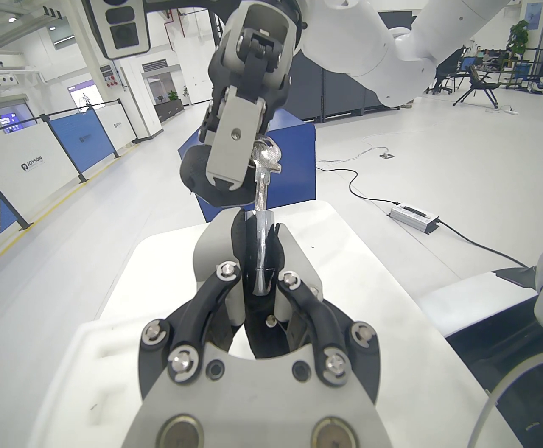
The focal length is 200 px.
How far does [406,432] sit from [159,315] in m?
0.38

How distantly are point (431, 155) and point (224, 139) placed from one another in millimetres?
2881

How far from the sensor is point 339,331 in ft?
0.22

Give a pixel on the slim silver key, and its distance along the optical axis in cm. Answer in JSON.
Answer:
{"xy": [266, 168], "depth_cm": 12.3}

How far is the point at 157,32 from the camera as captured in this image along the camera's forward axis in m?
5.18

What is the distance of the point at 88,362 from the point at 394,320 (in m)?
0.49

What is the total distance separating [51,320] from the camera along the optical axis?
1182mm

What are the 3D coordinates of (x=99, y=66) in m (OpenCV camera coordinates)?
(-3.540, -3.560, 4.127)

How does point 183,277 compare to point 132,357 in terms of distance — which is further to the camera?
point 183,277

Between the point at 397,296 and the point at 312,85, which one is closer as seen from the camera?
the point at 397,296

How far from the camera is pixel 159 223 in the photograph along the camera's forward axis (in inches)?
75.86

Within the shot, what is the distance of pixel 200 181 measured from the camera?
0.417 ft

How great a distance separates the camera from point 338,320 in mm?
77

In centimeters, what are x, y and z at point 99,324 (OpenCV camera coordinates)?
(-29.4, 17.7, 35.5)

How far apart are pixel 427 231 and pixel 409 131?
2356 mm

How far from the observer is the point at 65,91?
4.42m

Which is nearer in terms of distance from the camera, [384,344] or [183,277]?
[384,344]

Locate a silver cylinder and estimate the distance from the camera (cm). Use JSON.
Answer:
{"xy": [260, 271], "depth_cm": 10.8}

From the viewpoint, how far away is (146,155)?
4.32 metres
